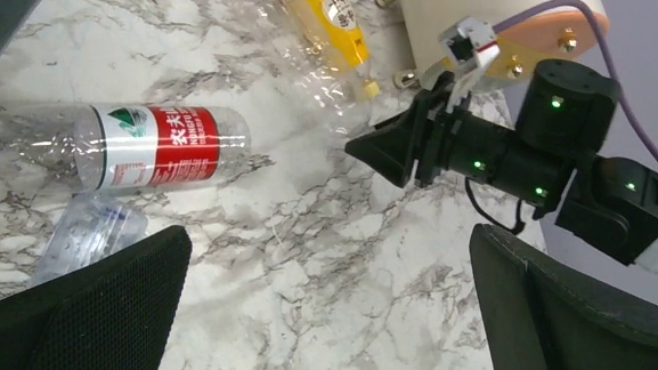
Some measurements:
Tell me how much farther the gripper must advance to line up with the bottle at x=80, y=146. 14.9 cm.
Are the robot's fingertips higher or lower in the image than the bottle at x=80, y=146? Lower.
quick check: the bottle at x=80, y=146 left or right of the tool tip Left.
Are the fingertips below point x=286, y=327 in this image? No.
